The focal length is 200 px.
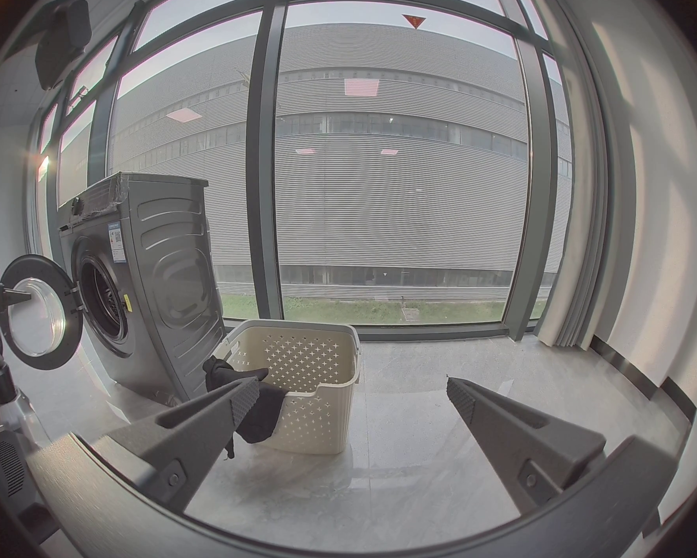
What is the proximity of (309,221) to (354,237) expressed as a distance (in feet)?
0.777

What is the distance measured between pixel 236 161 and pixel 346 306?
983 mm

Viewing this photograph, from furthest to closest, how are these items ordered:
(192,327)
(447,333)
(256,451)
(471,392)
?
(447,333) > (192,327) > (256,451) > (471,392)

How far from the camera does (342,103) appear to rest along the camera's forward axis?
0.770 metres

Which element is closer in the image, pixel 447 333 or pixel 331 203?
pixel 331 203

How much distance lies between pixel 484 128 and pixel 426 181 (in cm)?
47.4

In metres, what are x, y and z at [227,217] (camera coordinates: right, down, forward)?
(-0.646, -0.327, 0.969)

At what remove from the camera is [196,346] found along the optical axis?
65.6cm

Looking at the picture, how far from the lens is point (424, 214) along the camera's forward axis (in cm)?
95.8

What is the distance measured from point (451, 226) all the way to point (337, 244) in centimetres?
59.7

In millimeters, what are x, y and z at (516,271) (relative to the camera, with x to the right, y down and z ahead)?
(1037, -44, 1037)

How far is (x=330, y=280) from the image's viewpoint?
1082 millimetres

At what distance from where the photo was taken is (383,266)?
1053 millimetres

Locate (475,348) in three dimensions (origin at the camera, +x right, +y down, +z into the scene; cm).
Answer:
(73.5, 40.0, 102.8)

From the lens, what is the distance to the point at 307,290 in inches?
43.39

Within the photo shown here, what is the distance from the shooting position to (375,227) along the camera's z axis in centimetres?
98.6

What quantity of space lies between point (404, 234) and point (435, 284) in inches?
13.32

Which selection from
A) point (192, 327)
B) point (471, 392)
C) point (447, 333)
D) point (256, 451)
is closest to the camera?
point (471, 392)

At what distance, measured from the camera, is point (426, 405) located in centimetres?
70.2

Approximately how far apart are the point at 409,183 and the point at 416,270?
45.0cm

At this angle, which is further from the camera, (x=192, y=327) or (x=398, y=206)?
(x=398, y=206)

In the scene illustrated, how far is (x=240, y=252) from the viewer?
1030 mm

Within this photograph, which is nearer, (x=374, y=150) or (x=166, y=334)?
(x=166, y=334)
